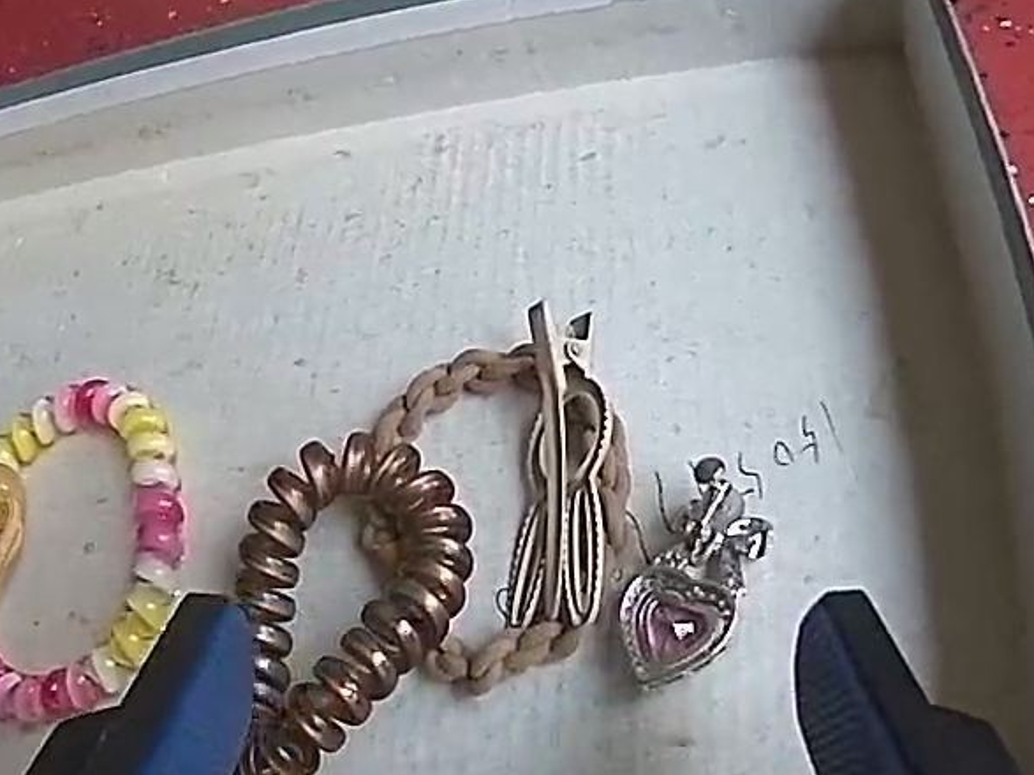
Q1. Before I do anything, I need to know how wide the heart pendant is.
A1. 17 millimeters.

